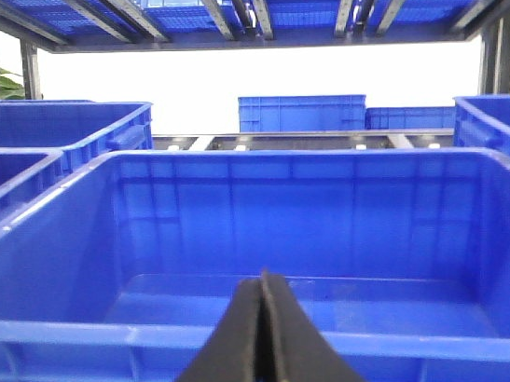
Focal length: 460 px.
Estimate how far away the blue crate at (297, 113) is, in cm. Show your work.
Physical span ≈ 41.8 cm
Edge pixels: (240, 114), (365, 112)
Span in pixels = √((365 − 240)² + (114 − 112)²) = 125 px
Distance from the camera = focal length × physical span ÷ span in pixels = 460 × 41.8 ÷ 125 = 153.8 cm
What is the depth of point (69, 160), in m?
0.547
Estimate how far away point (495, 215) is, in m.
0.452
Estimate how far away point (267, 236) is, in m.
0.537
